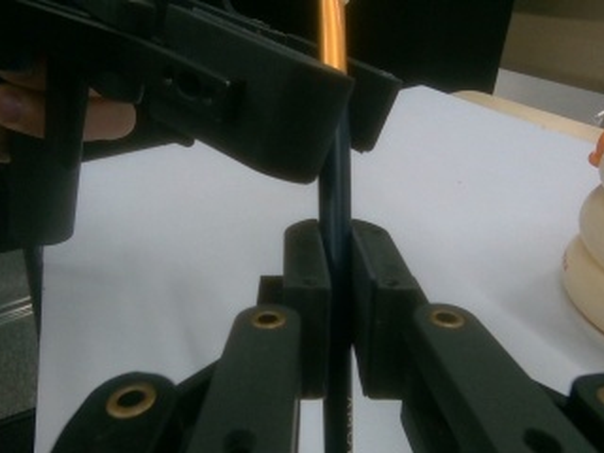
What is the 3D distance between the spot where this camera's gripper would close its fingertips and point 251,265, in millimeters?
175

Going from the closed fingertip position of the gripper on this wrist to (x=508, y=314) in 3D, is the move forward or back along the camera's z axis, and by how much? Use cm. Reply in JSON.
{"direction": "forward", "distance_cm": 12.0}

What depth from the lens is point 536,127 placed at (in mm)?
444

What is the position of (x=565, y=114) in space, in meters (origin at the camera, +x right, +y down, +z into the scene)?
(0.873, -0.373, 1.373)

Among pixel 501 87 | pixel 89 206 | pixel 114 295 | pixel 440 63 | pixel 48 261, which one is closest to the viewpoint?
pixel 114 295

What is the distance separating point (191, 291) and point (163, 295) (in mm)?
18

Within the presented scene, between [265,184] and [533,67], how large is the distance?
144.1 cm

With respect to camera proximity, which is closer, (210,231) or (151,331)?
(151,331)

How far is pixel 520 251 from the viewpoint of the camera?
278 mm

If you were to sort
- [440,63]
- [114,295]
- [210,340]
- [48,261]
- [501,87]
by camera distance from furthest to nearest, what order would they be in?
[501,87] > [440,63] > [48,261] > [114,295] > [210,340]

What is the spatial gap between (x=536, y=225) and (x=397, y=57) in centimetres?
84.7

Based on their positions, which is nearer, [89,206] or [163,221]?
[163,221]

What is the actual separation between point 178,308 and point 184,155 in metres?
0.23

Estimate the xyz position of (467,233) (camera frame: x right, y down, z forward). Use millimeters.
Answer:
(119, 5, 298)

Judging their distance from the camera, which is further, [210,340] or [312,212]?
[312,212]

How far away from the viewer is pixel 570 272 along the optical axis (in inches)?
8.99

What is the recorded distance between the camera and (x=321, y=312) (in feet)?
0.23

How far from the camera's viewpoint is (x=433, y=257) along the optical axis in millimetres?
278

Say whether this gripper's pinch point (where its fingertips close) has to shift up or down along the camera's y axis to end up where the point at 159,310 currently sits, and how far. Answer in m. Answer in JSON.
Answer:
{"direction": "down", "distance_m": 0.043}

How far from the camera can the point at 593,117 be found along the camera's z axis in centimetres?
130.2

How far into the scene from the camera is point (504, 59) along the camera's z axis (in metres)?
1.50

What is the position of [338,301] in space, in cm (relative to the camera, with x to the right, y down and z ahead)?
(0.8, 1.5, 8.5)

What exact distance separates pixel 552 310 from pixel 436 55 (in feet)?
3.31

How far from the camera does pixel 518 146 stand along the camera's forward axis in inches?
16.13

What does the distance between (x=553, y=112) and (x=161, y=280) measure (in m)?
1.54

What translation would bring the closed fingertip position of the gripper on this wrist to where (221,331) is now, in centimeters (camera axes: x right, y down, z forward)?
(-5.3, 5.2, 12.2)

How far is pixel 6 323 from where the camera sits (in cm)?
128.2
